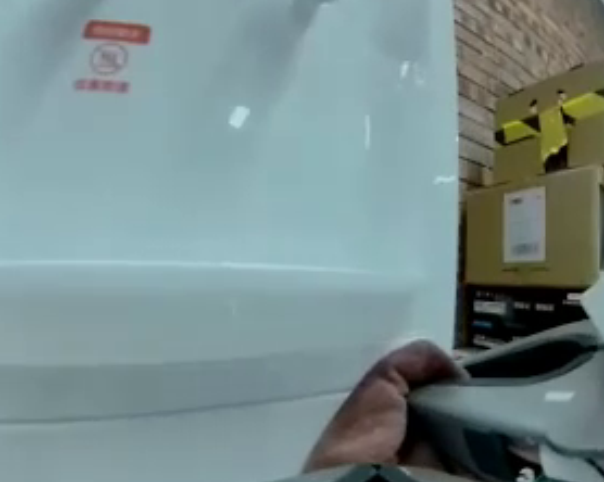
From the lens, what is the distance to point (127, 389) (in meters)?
0.114

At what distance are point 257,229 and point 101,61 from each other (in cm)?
11.8

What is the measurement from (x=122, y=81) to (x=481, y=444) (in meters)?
0.221

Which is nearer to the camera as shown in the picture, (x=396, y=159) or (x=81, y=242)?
(x=81, y=242)

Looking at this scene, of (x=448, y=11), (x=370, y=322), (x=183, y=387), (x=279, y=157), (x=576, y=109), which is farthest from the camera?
(x=576, y=109)

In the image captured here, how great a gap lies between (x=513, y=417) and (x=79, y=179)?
0.196m

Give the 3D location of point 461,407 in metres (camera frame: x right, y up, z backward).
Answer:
(0.056, -0.059, -0.097)

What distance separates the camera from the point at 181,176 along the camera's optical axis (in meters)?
0.162

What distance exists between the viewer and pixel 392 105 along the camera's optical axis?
0.205 meters

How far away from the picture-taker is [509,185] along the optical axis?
619 millimetres

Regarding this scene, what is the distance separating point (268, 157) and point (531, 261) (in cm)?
59.9

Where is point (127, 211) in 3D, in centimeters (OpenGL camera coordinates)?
(-8.1, 1.5, -15.1)

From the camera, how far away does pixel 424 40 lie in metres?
0.200

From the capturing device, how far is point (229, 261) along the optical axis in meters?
0.164

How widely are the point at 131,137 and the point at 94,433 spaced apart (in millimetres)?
130

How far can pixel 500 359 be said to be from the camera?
0.127 m

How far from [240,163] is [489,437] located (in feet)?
0.536

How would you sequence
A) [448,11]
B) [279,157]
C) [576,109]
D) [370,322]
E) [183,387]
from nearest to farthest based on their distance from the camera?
1. [183,387]
2. [370,322]
3. [279,157]
4. [448,11]
5. [576,109]

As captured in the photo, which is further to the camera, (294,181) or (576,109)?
(576,109)

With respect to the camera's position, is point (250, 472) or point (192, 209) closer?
point (250, 472)

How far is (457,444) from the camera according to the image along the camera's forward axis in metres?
0.096

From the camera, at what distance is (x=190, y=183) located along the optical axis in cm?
16.3

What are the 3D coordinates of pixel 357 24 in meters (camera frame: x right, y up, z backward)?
(0.032, 0.149, -0.210)
